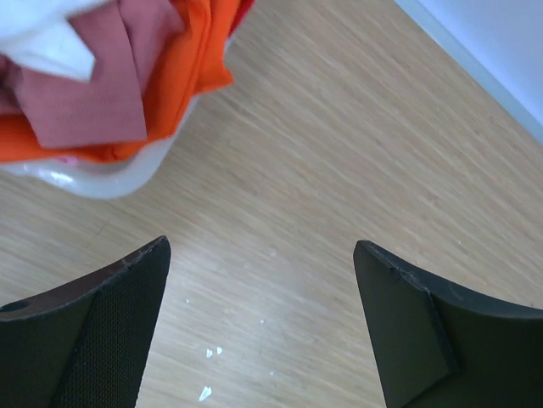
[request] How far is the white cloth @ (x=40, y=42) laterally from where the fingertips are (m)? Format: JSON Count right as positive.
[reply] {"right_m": -0.106}
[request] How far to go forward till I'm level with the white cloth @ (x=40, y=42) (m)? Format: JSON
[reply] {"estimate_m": 0.079}
